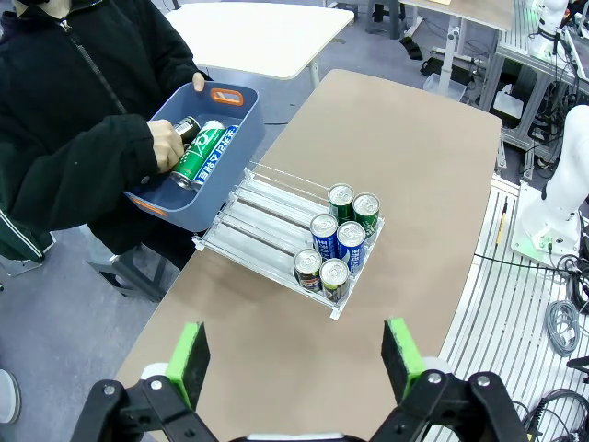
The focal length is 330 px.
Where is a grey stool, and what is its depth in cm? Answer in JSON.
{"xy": [117, 269], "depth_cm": 139.6}
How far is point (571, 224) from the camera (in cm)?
69.5
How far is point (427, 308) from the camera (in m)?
0.635
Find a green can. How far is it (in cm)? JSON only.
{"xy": [185, 170], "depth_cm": 53.8}
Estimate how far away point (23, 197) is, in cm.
42.0
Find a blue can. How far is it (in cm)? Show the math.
Pixel: (324, 225)
Endpoints: (313, 236), (336, 236)
Size in the image = 336 − 313 = 23 px
Physical size ≈ 4.2 cm
Depth = focal length × physical size ÷ size in the image = 330 × 4.2 ÷ 23 = 60.3 cm
